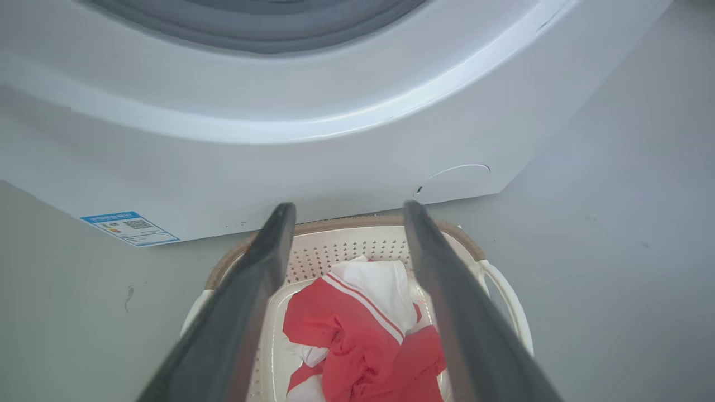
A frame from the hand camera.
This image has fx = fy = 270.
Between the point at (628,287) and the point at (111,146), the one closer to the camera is the point at (111,146).
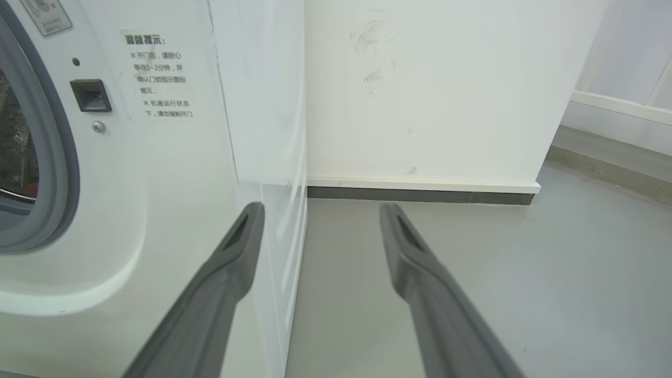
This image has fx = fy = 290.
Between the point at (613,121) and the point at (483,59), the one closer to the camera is the point at (483,59).
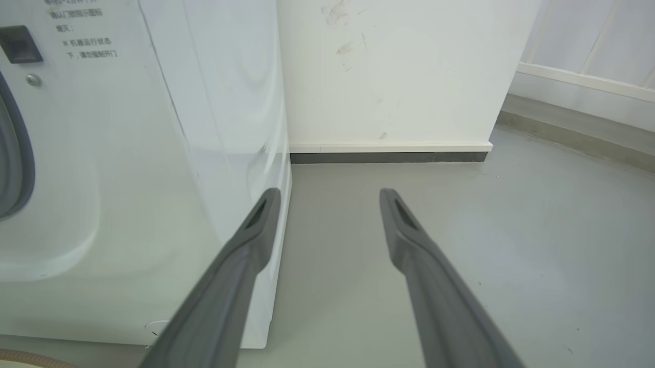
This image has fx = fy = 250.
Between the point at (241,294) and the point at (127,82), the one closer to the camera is the point at (241,294).
